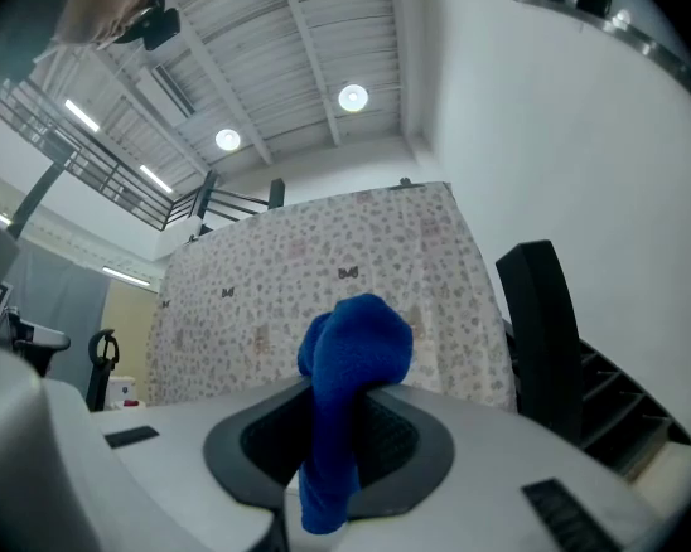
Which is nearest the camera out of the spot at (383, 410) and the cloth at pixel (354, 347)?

The spot at (383, 410).

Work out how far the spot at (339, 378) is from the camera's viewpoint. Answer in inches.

3.4 in.

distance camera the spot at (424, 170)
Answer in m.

3.494 m.

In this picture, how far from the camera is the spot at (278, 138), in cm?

416.7 cm.

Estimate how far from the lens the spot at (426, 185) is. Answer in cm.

89.5 cm.

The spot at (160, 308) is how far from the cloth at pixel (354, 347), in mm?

1495 mm.

